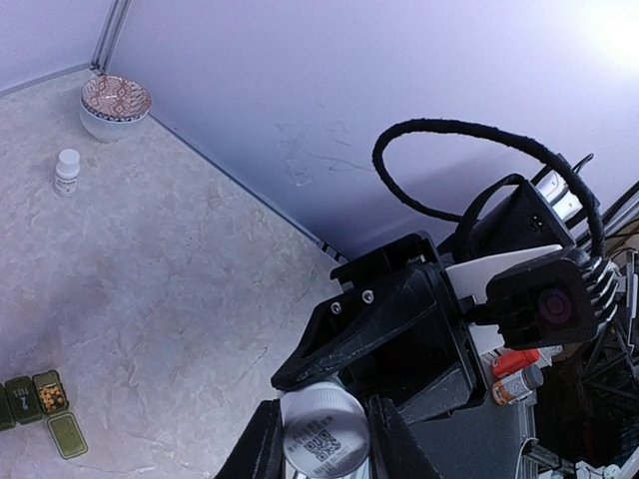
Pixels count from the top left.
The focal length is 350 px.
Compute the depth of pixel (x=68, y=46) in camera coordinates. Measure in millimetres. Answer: 501 millimetres.
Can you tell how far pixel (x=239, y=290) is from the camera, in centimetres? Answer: That's 47 centimetres.
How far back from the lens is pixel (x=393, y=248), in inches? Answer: About 7 inches.
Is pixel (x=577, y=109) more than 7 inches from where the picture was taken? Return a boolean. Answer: true
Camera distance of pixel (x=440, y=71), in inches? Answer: Somewhere near 20 inches.
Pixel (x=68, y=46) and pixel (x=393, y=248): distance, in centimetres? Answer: About 74 centimetres apart.
